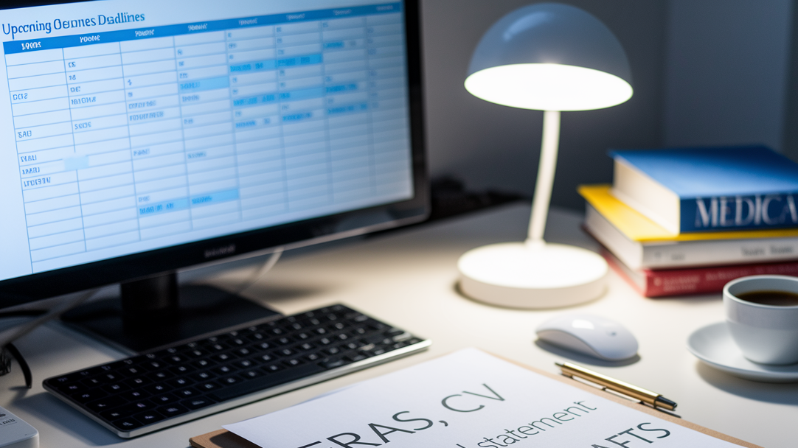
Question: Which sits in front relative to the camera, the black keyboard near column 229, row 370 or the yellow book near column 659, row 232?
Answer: Should be the black keyboard.

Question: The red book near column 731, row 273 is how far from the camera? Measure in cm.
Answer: It's roughly 108.4 cm from the lens.

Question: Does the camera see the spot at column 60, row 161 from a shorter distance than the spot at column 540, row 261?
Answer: Yes

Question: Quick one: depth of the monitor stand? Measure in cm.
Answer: That's 104.4 cm.

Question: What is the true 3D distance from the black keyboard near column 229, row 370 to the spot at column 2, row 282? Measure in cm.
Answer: It's about 16.7 cm.

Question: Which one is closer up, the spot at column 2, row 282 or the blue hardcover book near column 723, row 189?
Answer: It's the spot at column 2, row 282.

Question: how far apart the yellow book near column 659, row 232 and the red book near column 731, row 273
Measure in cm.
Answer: Roughly 6.8 cm.

